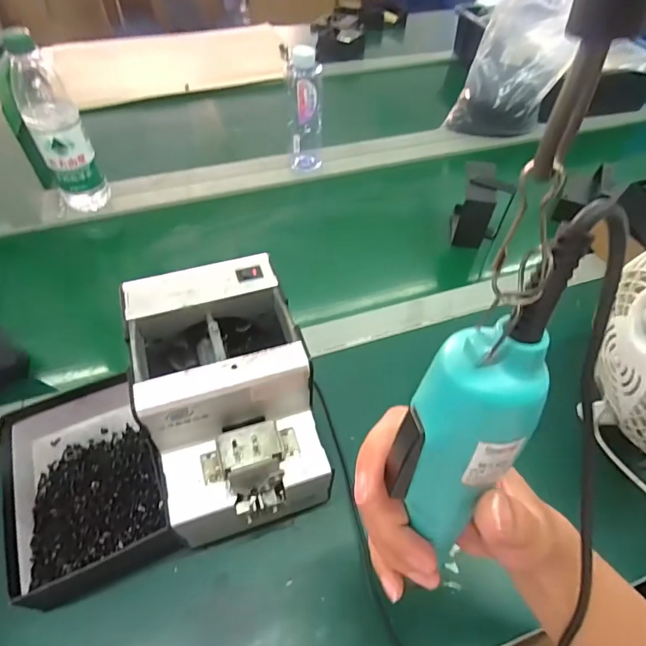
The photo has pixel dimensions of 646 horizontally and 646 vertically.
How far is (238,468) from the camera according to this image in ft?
1.02

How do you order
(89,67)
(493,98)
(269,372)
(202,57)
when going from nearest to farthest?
(269,372), (493,98), (89,67), (202,57)

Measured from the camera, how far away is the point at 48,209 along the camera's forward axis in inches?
25.79

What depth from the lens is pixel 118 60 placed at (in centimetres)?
112.4

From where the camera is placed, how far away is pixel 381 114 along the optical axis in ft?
4.39

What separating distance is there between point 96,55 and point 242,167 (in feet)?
2.25

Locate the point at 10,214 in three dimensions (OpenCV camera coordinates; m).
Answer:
(-0.434, -0.151, 0.610)

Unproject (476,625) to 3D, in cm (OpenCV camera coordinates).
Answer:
(11.4, 22.4, 32.4)

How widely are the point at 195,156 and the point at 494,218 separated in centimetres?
115.6

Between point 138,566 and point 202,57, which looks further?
point 202,57

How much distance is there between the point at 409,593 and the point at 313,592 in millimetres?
76

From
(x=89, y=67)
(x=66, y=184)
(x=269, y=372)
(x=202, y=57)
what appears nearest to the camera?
(x=269, y=372)

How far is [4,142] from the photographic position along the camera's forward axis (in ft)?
1.88

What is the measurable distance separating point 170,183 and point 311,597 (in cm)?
61.4

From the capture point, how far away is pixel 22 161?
0.61 meters

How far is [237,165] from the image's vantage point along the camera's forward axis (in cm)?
74.1

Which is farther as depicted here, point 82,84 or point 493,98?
point 82,84

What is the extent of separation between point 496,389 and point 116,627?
1.193ft

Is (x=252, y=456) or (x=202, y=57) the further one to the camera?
(x=202, y=57)

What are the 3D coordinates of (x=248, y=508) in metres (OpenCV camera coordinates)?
(-0.055, 0.136, 0.323)

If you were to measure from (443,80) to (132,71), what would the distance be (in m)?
0.84

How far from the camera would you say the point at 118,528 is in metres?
0.36

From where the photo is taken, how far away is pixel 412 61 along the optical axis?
1095mm
